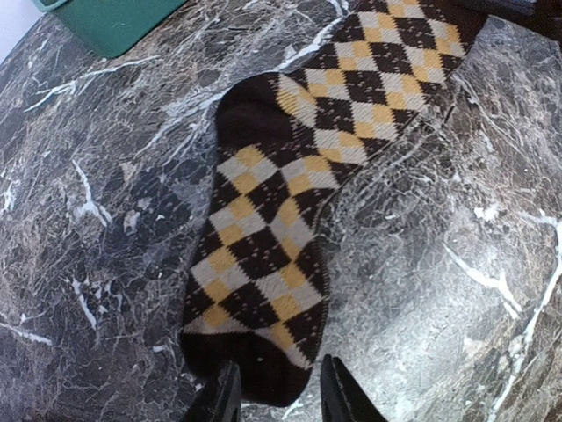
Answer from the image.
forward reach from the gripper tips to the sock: 0.11 m
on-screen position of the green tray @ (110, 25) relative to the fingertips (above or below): Above
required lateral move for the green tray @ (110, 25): Left
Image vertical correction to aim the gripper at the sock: Up
